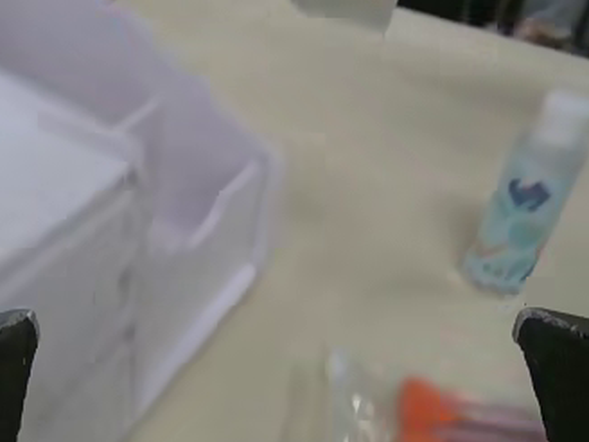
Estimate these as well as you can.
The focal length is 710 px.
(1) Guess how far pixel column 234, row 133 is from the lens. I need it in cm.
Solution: 30.3
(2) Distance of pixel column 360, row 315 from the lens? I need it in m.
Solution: 0.334
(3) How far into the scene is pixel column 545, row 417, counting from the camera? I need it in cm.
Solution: 9.7
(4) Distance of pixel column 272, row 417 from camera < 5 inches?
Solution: No.
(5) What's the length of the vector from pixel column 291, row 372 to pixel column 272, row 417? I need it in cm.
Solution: 2.7
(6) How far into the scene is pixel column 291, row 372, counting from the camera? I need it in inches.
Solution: 11.6
